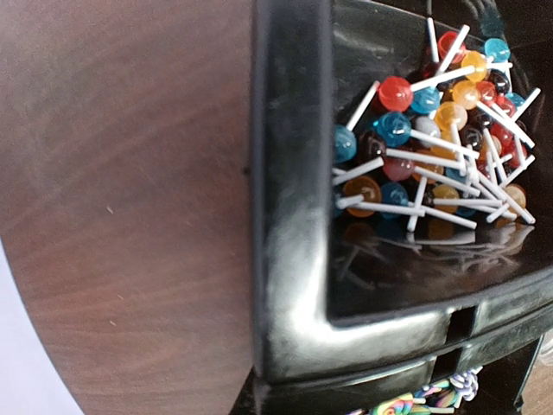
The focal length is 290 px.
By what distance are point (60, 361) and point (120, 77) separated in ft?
0.84

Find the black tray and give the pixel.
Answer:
(285, 216)

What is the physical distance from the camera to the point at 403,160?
0.11 m

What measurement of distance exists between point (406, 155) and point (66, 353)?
11.88 inches

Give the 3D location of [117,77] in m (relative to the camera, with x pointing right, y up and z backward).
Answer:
(-0.115, 0.096, -0.163)

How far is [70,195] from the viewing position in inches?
6.88

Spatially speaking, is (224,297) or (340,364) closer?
(340,364)

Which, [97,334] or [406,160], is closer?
[406,160]

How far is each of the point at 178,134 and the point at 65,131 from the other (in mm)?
99

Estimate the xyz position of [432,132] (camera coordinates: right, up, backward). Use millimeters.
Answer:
(63, 36, -109)

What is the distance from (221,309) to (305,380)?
5.67 inches

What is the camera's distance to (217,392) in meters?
0.19

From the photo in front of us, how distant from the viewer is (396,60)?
4.73 inches

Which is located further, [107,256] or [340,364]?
[107,256]

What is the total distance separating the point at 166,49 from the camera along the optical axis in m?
0.16

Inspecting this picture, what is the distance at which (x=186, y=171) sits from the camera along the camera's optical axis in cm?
16.9

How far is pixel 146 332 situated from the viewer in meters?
0.18

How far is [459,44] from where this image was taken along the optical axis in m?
0.11
